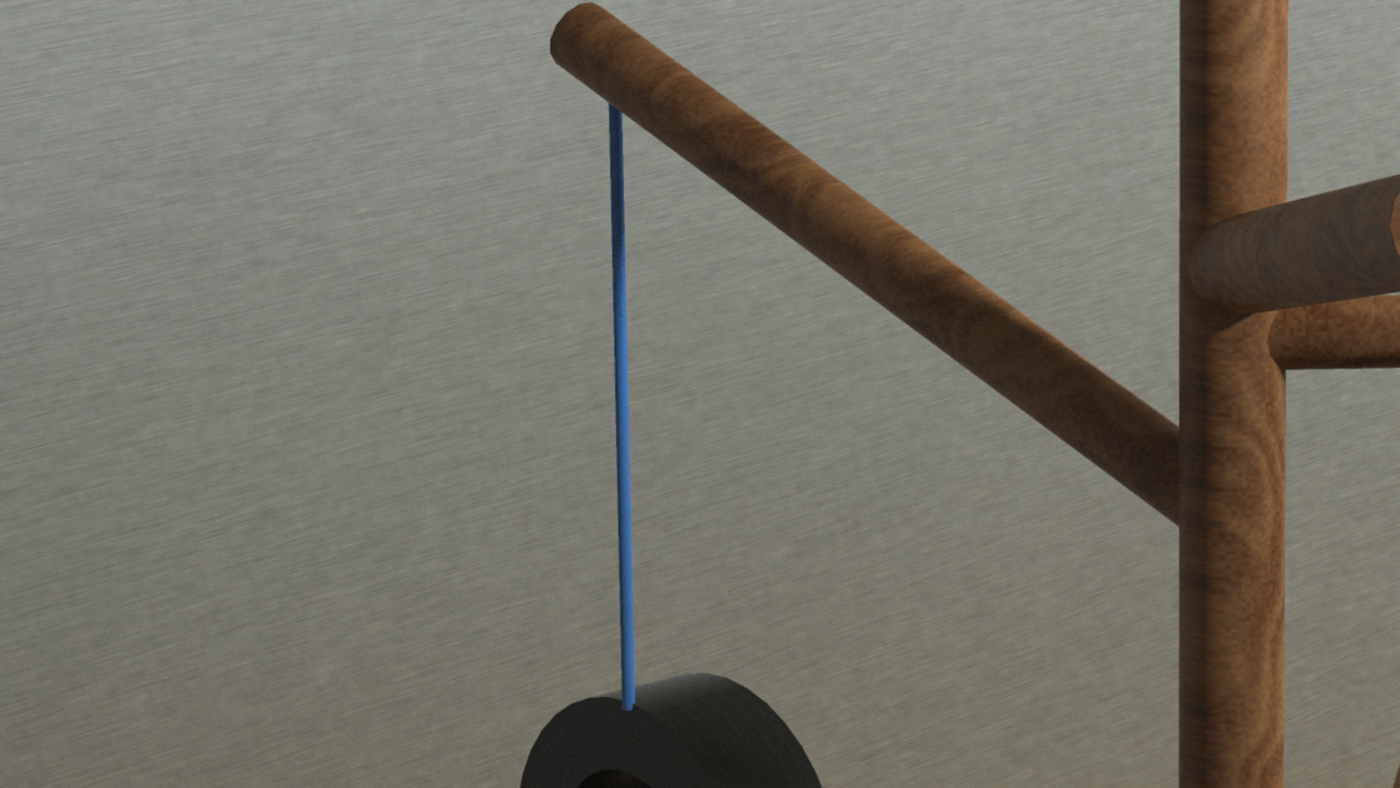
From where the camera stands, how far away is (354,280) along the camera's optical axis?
1170mm

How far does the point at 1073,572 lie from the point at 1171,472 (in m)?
0.685

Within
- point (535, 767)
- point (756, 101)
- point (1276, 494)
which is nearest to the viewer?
point (1276, 494)

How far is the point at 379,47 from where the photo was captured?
45.94 inches

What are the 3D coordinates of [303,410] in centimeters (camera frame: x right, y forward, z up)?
(-8.4, 116.3, -0.4)

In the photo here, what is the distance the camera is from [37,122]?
109.2 centimetres

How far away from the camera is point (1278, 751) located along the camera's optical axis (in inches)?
28.00

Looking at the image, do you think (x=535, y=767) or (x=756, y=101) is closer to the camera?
(x=535, y=767)

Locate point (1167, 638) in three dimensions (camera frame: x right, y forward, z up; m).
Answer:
(0.122, 1.429, -0.064)

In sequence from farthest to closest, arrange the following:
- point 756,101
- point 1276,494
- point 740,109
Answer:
point 756,101
point 740,109
point 1276,494

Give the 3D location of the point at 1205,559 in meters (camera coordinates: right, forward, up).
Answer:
(0.065, 0.703, -0.021)

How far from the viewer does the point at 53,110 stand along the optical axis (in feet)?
3.593

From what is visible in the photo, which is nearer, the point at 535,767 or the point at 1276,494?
the point at 1276,494

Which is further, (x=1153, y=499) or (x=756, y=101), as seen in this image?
(x=756, y=101)

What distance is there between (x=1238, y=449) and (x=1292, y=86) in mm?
753

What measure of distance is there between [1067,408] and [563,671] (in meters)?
0.529

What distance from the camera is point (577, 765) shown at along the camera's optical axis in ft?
2.695

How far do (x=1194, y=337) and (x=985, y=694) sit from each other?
676 millimetres

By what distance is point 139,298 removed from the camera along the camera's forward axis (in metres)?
1.121

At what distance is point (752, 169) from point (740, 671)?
53.8 cm

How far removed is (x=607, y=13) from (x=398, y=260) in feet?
1.295

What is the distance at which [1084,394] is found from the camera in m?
0.720

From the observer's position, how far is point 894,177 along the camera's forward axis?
1313mm
